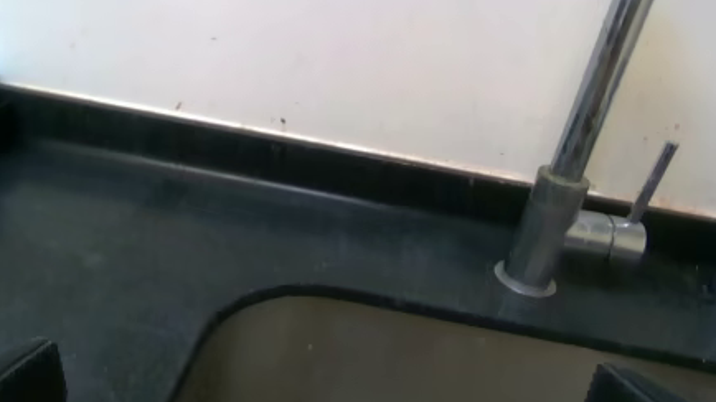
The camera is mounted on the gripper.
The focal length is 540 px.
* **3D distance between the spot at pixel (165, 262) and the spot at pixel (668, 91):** 43.3 cm
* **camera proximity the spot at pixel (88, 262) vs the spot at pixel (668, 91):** The spot at pixel (88, 262)
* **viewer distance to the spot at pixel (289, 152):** 48.9 cm
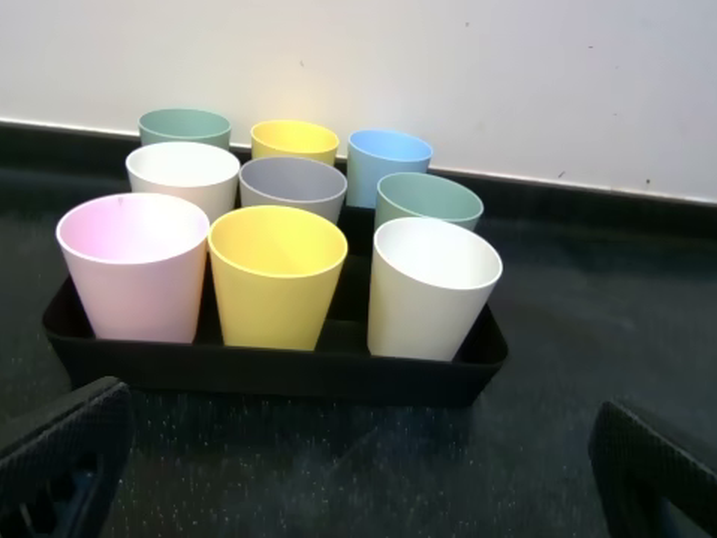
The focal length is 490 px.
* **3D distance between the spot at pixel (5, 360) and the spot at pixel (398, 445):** 23.0 cm
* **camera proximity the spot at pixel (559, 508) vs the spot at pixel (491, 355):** The spot at pixel (559, 508)
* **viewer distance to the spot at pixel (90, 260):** 21.9 cm
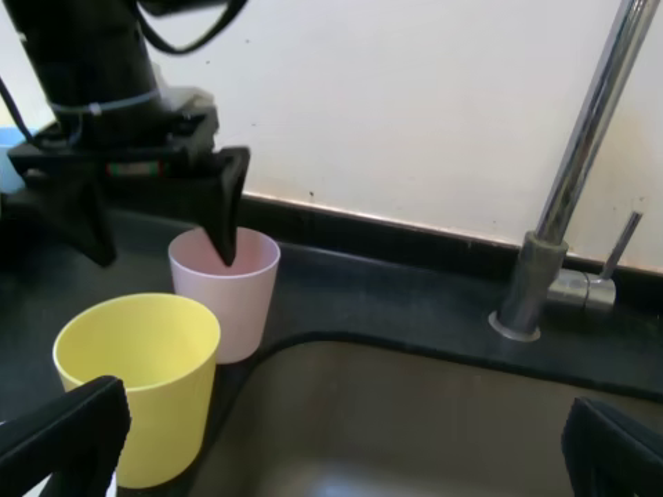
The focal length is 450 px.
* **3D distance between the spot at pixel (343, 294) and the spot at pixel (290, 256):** 8.7 cm
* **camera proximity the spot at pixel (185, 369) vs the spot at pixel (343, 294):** The spot at pixel (185, 369)
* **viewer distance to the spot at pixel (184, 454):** 24.2 cm
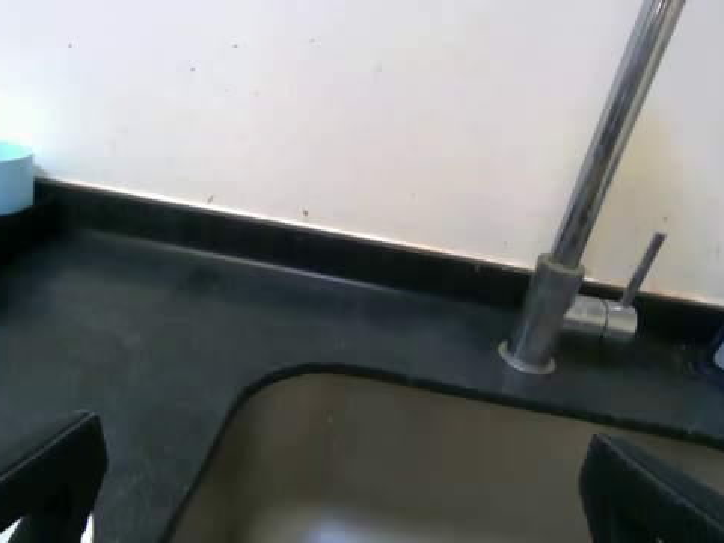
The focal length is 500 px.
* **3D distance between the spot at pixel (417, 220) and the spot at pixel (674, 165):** 23.8 cm
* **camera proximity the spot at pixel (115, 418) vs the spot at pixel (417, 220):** The spot at pixel (115, 418)
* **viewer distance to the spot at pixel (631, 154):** 45.9 cm
